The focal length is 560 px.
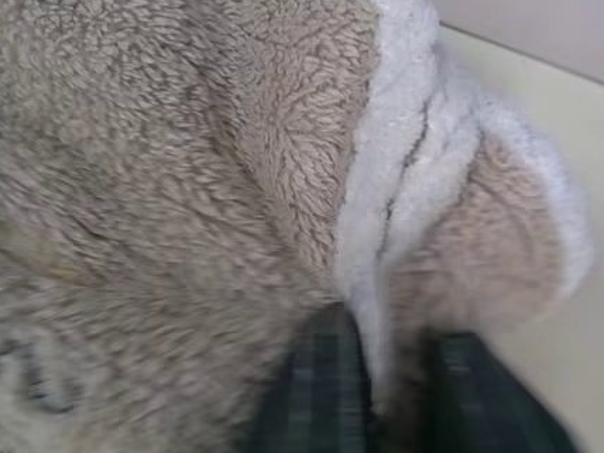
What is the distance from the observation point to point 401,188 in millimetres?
91

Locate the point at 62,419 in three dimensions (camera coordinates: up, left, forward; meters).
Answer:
(-0.027, 0.033, 0.077)

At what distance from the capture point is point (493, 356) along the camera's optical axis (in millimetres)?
78

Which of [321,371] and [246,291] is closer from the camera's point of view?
[321,371]

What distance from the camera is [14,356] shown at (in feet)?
0.259

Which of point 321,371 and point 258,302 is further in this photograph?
point 258,302

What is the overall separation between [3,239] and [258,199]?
41 millimetres

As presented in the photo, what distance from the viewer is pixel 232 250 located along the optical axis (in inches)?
3.77

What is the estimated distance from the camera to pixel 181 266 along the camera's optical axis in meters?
0.095

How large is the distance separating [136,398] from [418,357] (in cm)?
4.3

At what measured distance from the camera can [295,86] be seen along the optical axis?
10.0 centimetres

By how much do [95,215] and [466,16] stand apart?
0.114 meters

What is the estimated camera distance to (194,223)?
97 millimetres

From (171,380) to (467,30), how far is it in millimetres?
124

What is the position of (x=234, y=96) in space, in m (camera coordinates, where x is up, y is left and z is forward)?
(0.023, 0.012, 0.103)

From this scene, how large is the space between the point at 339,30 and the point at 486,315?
0.055 meters

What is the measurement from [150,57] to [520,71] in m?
0.097

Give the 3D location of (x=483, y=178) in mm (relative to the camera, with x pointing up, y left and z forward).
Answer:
(8, -30, 92)

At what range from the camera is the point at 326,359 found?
0.074 metres

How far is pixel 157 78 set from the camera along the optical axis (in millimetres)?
104
